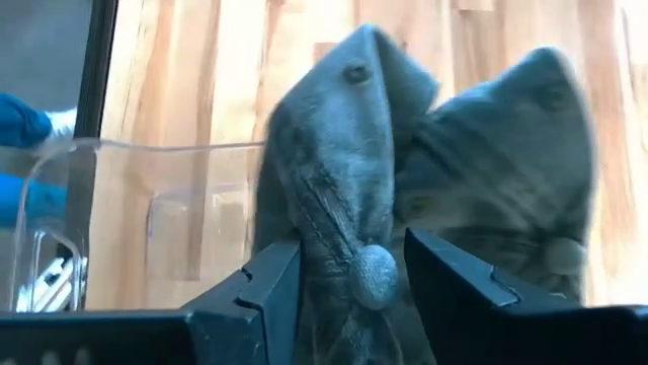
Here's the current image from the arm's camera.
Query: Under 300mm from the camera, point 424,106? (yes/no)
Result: yes
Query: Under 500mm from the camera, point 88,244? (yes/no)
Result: yes
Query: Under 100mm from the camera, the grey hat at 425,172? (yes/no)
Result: no
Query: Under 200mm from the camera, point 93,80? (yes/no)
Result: no
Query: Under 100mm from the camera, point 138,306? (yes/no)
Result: no
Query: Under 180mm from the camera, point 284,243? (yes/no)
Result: yes
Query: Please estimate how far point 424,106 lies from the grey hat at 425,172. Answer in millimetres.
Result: Around 29mm.
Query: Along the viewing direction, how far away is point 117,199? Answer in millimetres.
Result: It's about 272mm away.
